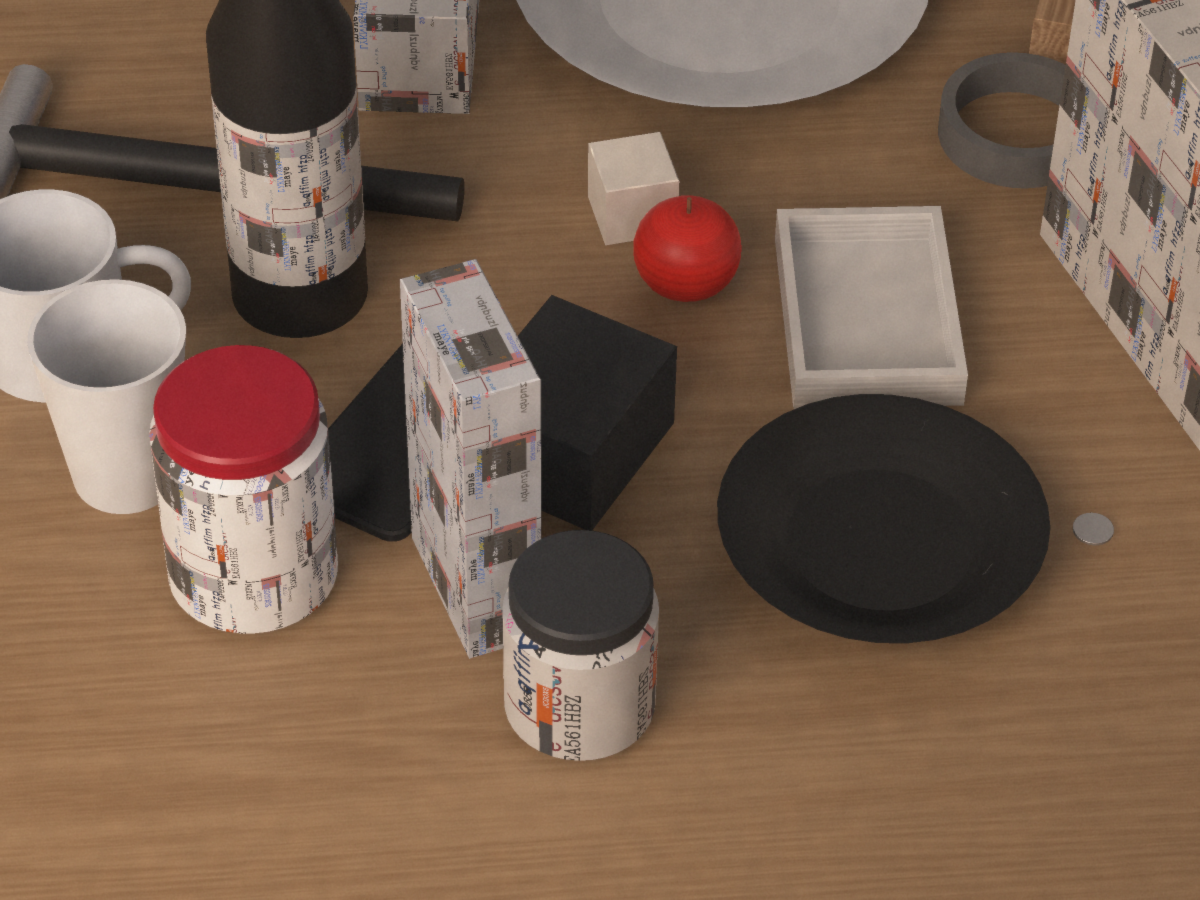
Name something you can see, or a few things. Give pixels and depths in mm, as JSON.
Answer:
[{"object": "jar", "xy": [244, 489], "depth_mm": 1570}, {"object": "tray", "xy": [869, 304], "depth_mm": 1815}]

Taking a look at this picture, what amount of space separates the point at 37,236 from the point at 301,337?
0.153m

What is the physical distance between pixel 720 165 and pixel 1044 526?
0.338 m

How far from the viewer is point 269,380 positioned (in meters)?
1.594

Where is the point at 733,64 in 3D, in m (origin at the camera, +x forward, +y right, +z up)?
(1.950, 0.080, 0.230)

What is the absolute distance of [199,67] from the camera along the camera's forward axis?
1.949m

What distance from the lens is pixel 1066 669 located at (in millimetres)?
1645

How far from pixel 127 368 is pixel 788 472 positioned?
351 millimetres

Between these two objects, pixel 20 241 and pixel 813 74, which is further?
pixel 813 74

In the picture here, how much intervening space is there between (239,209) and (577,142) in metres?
0.251

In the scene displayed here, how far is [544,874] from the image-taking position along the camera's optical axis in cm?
155.7

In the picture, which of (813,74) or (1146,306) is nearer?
(1146,306)

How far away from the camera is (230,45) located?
5.449ft

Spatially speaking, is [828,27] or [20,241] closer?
[20,241]

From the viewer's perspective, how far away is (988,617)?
64.47 inches

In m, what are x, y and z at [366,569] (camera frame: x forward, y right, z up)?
(1.685, -0.120, -0.062)

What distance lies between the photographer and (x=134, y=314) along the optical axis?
5.532ft

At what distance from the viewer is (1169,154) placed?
66.22 inches
